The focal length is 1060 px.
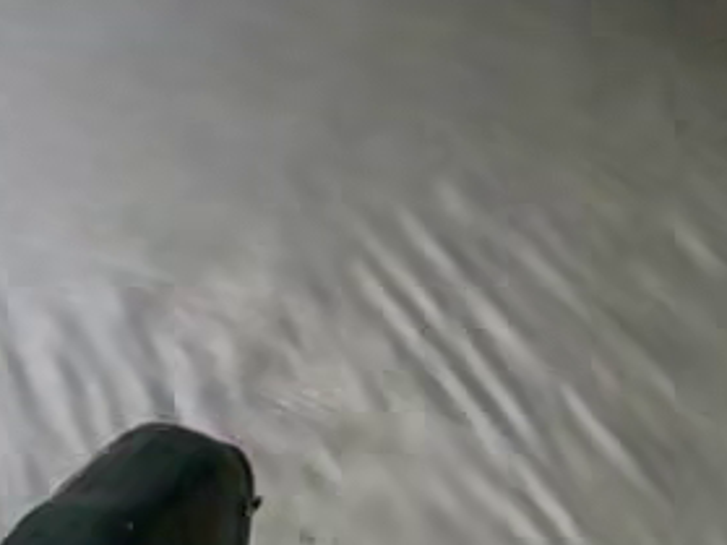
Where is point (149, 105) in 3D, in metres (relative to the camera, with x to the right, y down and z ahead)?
(-0.193, -0.150, 1.044)

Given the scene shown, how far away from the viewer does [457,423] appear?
658mm

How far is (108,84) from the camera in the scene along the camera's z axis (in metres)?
1.081

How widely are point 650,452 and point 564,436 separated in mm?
54

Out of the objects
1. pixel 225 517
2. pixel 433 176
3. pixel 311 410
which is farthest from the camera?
pixel 433 176

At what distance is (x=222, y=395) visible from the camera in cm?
68.3

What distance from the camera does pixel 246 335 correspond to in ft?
2.424

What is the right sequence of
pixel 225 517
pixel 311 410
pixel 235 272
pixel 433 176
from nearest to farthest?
pixel 225 517 < pixel 311 410 < pixel 235 272 < pixel 433 176

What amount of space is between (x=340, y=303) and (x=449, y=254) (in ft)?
0.358

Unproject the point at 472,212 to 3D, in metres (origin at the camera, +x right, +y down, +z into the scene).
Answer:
(0.092, -0.049, 0.890)

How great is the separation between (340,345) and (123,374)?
140 mm

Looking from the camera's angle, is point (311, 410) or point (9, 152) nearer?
point (311, 410)

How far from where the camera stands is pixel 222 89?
42.57 inches

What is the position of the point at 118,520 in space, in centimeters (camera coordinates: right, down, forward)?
(-1.7, 1.8, 7.7)

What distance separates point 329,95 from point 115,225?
0.306m

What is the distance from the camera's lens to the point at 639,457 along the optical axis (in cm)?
63.2

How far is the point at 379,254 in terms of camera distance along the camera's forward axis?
0.830 metres

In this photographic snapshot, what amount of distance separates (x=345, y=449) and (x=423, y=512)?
69mm

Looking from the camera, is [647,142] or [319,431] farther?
[647,142]

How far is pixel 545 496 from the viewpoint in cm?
60.2

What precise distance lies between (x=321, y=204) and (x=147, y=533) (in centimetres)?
82.1

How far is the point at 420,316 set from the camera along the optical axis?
761mm

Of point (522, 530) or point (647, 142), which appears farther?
point (647, 142)
